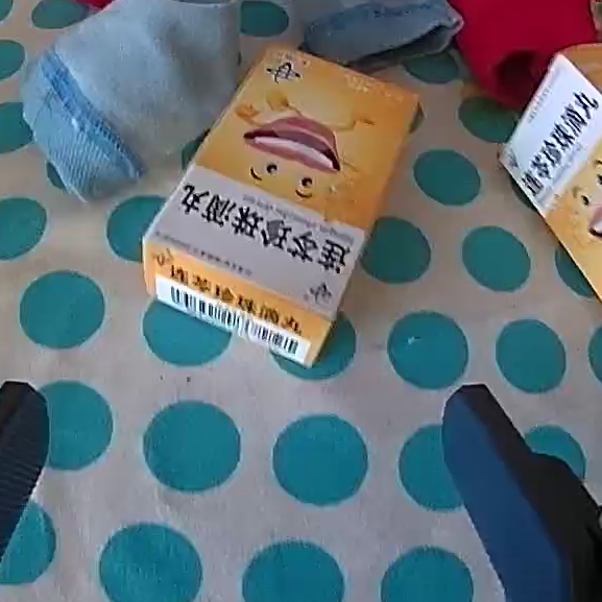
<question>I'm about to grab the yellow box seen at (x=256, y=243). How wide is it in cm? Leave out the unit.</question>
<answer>5.0</answer>
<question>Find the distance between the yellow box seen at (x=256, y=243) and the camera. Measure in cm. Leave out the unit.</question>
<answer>15.8</answer>
